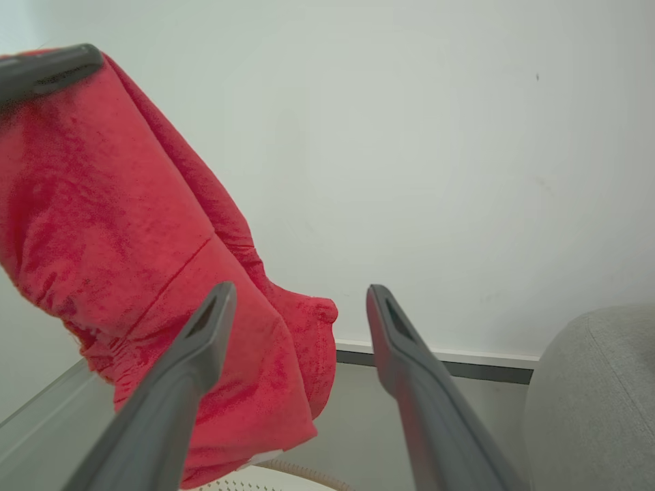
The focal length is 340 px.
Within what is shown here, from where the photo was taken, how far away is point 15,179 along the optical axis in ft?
0.41

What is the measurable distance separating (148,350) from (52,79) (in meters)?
0.12

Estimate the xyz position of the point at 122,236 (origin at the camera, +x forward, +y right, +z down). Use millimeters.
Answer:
(136, -88, -4)

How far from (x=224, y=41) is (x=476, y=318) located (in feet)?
2.41

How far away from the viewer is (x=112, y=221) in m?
0.14

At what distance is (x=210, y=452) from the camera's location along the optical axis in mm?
153

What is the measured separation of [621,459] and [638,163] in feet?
1.52

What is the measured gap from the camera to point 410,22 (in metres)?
0.55

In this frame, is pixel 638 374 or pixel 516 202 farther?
pixel 516 202

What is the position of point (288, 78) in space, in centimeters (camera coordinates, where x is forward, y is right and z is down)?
(63.0, -7.4, -30.7)

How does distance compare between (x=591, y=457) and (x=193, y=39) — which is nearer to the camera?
(x=591, y=457)

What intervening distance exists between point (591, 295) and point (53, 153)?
77.9 centimetres

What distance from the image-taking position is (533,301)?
65.2 cm

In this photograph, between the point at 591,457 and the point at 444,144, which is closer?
the point at 591,457

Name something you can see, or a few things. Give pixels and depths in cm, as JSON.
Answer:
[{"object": "shorts", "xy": [128, 239], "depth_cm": 13.6}]

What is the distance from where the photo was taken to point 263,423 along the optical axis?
16.2 centimetres

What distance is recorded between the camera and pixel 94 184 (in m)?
0.14

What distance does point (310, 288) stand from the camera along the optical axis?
30.75 inches
